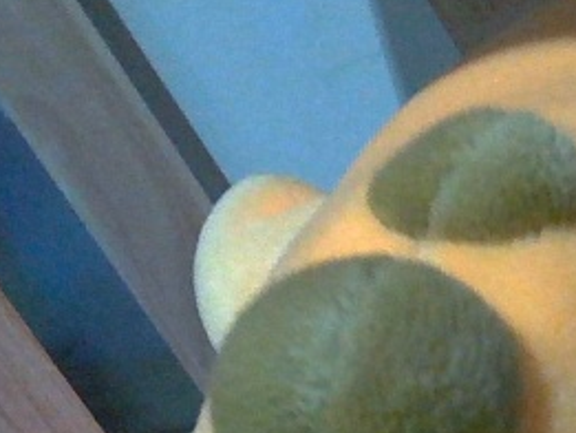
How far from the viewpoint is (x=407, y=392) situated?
59mm

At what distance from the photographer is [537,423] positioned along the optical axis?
0.063 metres

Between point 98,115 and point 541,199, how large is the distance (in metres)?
0.448

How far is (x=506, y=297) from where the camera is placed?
2.64 inches

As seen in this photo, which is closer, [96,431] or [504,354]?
[504,354]

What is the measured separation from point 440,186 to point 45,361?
0.119m

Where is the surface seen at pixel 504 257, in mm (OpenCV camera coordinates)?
(17, 3, 69)

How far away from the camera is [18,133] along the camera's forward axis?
48.1cm

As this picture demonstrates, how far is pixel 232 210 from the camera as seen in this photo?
0.449 ft

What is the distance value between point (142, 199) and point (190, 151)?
0.041 meters

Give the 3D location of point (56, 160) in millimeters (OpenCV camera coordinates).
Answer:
(-121, -29, 484)

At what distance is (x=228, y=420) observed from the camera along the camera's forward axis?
0.211 ft

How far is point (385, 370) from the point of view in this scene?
6.0cm

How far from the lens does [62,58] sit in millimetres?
493

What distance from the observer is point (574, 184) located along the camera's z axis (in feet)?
0.230

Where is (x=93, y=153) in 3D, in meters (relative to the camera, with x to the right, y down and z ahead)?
(-0.104, -0.033, 0.493)

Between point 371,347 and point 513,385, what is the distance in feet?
0.037

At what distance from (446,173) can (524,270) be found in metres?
0.010
